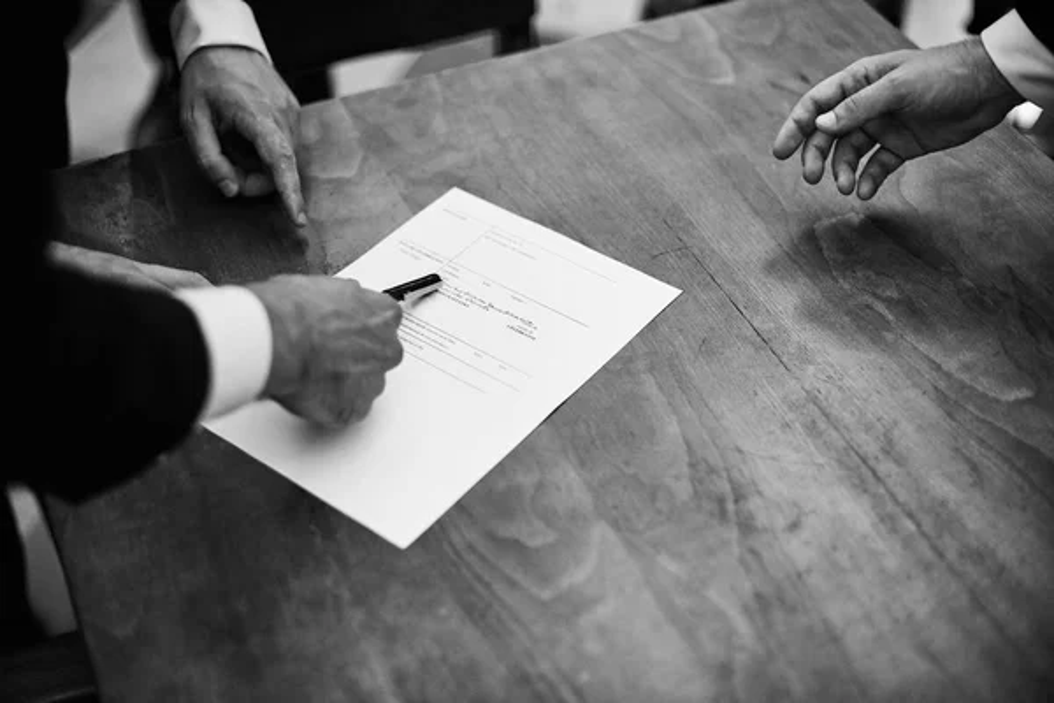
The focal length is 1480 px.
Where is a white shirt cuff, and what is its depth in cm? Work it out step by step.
Pixel: (232, 345)
Edge pixels: (223, 287), (239, 406)
Size in the image = sqrt((239 - 223)**2 + (406 - 287)**2) = 120 px
Real size ~ 7.5 cm
Depth = focal length * real size / size in the image = 1480 * 7.5 / 120 = 92.5 cm
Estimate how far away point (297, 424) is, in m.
0.987
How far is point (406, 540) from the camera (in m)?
0.918
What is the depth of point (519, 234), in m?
1.119
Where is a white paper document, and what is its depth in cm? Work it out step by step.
Pixel: (459, 362)
Edge pixels: (308, 489), (592, 250)
Size in the image = sqrt((592 - 308)**2 + (489 - 250)**2) = 371 px
Real size ~ 25.7 cm
Depth = focal length * real size / size in the image = 1480 * 25.7 / 371 = 102.5 cm
